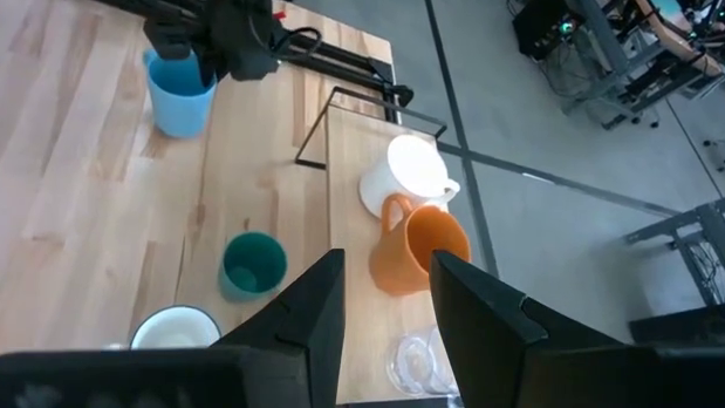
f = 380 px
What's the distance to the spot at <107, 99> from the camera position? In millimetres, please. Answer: 563 mm
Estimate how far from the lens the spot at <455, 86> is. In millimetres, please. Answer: 2554 mm
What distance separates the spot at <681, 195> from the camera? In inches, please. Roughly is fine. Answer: 135 in
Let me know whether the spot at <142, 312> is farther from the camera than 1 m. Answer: no
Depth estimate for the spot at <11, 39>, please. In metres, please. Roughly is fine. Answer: 0.53 m
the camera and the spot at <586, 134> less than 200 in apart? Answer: yes
